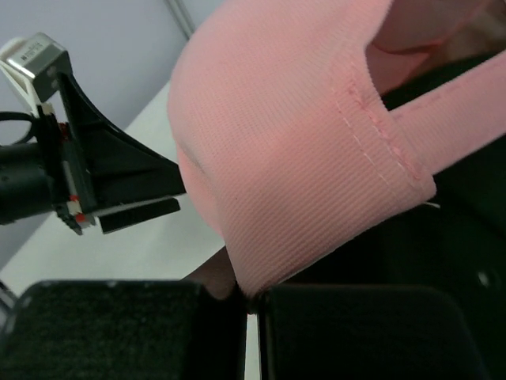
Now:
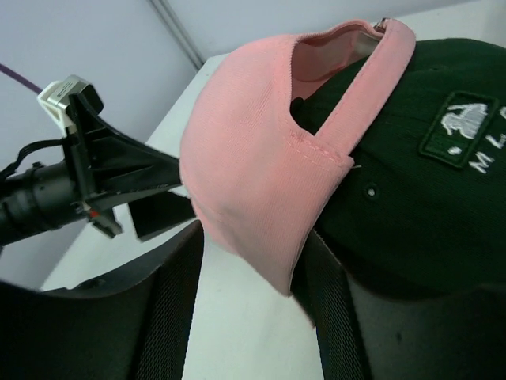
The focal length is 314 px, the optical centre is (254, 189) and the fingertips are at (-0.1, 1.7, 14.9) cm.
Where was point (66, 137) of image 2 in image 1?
[39, 118]
